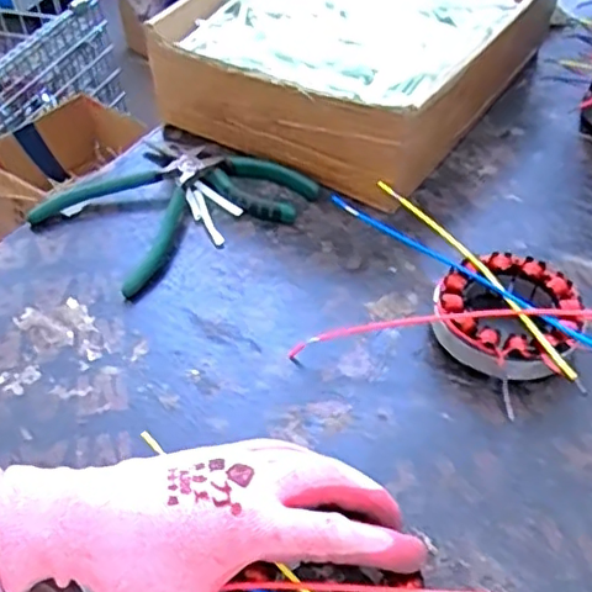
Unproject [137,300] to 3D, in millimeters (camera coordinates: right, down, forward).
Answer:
(-109, 3, 482)

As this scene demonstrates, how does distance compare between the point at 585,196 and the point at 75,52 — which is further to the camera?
the point at 75,52

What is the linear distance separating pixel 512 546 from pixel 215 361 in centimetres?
19.7

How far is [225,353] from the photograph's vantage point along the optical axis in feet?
1.483

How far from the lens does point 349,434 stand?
16.25 inches

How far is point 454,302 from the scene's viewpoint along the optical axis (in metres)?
0.447

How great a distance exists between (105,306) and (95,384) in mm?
66

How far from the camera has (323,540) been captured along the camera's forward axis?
30.3 centimetres

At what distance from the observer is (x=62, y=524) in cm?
28.2

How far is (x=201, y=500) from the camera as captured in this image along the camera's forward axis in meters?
0.296

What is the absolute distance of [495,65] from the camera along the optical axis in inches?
23.22

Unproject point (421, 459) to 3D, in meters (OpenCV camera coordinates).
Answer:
(0.069, 0.091, 0.403)

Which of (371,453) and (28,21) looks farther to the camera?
(28,21)

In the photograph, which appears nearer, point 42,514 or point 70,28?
point 42,514

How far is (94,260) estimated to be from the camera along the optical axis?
50.8 centimetres

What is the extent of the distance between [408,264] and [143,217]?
0.201 m

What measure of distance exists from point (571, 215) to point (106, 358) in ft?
1.186

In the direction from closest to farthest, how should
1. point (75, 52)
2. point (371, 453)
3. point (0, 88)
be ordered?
point (371, 453) < point (0, 88) < point (75, 52)

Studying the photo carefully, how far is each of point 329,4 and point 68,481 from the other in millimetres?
469

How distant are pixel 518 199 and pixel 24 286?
0.380 m

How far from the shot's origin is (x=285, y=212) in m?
0.530

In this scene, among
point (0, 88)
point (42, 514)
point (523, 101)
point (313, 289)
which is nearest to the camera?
point (42, 514)

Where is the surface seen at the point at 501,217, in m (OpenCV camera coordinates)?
(0.155, -0.059, 0.556)
